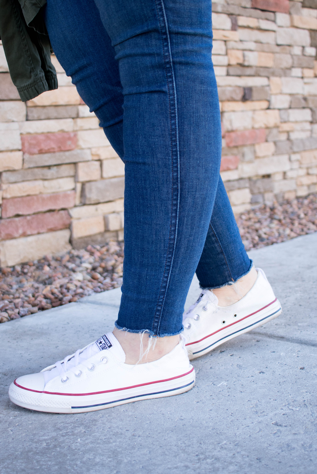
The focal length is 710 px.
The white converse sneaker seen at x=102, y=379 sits 967 mm from the camera.
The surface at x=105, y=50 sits 990 mm from the camera.
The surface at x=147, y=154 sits 913 mm from the camera.
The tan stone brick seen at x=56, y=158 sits 1843 mm from the camera.
